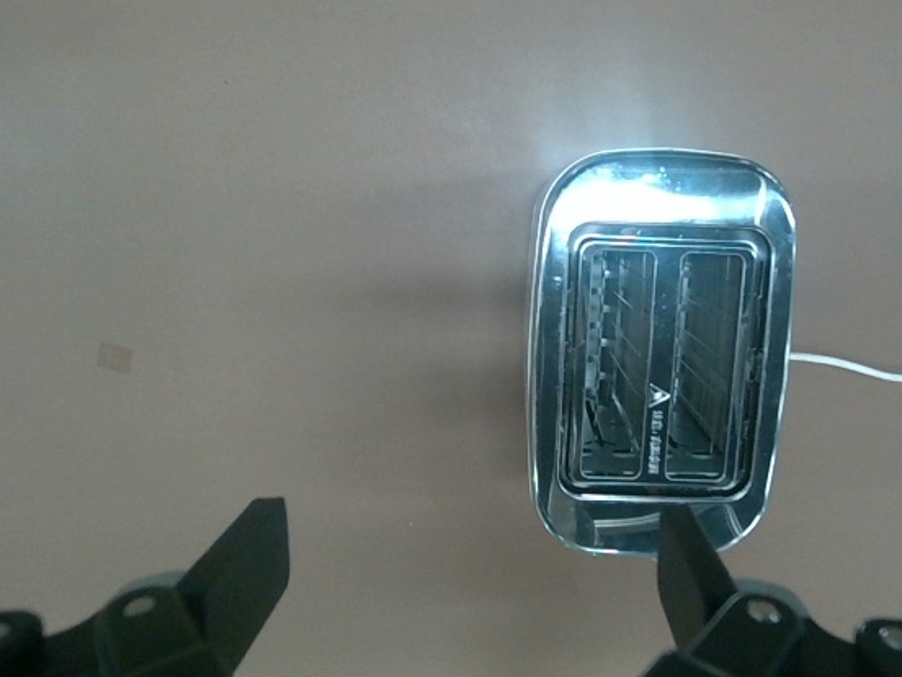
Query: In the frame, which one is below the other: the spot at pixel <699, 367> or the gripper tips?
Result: The gripper tips
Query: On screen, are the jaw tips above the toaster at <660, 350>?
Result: No
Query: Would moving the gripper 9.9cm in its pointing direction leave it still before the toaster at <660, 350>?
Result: Yes
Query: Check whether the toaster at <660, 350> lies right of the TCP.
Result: Yes
